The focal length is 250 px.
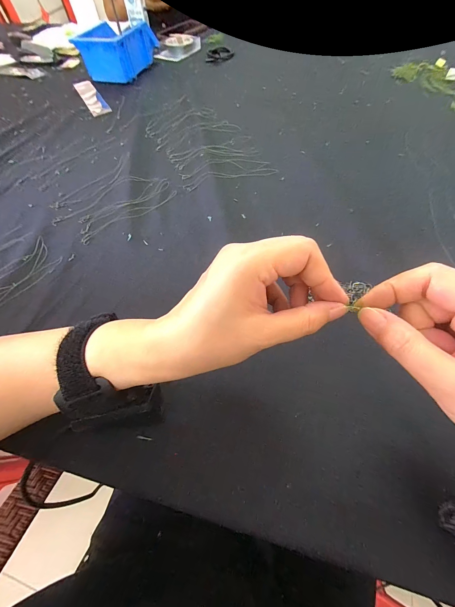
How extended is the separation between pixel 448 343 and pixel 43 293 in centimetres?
38.7

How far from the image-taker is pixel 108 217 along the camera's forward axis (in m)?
0.375

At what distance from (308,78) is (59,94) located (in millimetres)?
590

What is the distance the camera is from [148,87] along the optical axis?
61.6 centimetres

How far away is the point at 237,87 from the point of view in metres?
0.577

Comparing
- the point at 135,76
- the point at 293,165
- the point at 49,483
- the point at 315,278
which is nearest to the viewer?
the point at 315,278

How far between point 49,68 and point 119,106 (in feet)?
1.082

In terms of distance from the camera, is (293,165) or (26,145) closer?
(293,165)

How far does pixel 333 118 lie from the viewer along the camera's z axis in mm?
505

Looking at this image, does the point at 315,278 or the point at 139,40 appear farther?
the point at 139,40

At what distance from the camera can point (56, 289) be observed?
1.015 feet

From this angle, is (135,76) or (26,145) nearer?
(26,145)

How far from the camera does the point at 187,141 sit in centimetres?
47.3

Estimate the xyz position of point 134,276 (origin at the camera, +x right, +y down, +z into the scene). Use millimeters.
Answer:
(-119, -34, 320)

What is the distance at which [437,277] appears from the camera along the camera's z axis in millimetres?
141

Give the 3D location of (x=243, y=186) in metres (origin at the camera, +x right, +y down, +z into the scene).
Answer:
(0.025, -0.186, 0.400)

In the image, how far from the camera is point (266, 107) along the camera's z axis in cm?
53.1

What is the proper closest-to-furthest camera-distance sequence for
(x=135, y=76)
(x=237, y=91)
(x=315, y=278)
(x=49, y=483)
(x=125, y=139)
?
(x=315, y=278) → (x=49, y=483) → (x=125, y=139) → (x=237, y=91) → (x=135, y=76)

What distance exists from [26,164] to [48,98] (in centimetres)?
26.9

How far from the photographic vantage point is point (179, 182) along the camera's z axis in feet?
1.352

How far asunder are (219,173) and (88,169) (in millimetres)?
232

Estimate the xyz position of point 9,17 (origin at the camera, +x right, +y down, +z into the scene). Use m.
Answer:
(-1.488, -1.953, 1.715)

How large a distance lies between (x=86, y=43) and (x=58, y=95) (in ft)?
0.422
